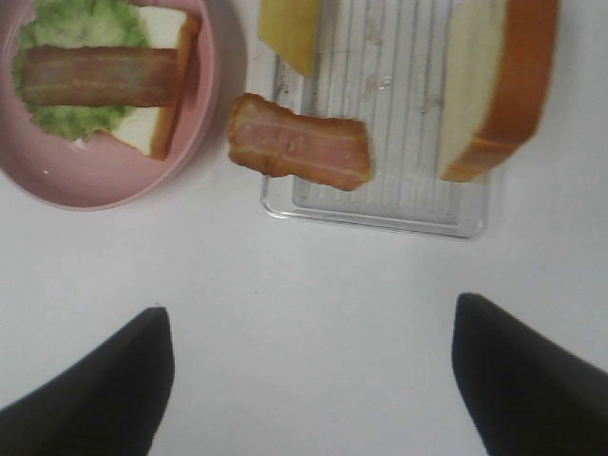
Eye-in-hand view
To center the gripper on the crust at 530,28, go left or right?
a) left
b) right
b
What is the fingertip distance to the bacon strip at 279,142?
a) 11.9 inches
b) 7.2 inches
b
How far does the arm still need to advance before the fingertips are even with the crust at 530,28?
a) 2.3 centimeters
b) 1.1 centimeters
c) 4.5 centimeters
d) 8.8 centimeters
d
